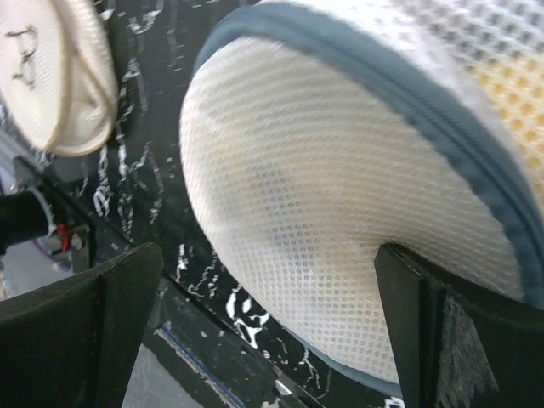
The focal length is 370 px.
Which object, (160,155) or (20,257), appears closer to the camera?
(160,155)

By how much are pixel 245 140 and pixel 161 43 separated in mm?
169

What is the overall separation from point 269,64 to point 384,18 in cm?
3.9

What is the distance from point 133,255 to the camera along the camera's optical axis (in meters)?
0.123

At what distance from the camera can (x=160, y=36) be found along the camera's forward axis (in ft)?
0.894

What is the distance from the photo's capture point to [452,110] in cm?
10.2

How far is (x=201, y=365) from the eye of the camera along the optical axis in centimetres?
36.2

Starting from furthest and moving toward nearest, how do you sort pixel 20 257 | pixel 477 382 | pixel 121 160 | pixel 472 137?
pixel 20 257 → pixel 121 160 → pixel 472 137 → pixel 477 382

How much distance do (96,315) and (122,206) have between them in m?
0.295

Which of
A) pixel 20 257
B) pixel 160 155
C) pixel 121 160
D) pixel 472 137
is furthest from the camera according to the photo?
pixel 20 257

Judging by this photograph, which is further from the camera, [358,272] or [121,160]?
[121,160]

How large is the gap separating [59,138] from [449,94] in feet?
1.115

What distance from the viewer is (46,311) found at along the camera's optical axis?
0.078 meters

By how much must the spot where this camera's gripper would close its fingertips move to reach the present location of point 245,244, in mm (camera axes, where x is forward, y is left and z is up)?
(30, 11, -1)

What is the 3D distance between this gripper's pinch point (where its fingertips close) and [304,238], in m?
0.020

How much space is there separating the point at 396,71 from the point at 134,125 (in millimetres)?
268

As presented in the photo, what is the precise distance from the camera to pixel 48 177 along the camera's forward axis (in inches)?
18.66

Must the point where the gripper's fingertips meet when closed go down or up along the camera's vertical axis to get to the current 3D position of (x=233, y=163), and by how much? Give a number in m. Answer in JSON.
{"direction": "up", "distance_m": 0.036}

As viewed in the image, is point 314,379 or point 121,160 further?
point 121,160

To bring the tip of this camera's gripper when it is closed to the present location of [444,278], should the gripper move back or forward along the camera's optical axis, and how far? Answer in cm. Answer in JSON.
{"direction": "back", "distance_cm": 4.9}

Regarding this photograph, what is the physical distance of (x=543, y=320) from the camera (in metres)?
0.069

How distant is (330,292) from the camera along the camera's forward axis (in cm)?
16.4

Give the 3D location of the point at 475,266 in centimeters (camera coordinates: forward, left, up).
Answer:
(12.0, -6.8, -2.1)

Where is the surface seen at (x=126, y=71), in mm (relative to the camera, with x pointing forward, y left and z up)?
(309, 120, 109)

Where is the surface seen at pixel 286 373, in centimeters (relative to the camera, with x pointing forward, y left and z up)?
(28.2, -1.2, -13.1)

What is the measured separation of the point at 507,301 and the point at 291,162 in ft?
0.286

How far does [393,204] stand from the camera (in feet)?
0.423
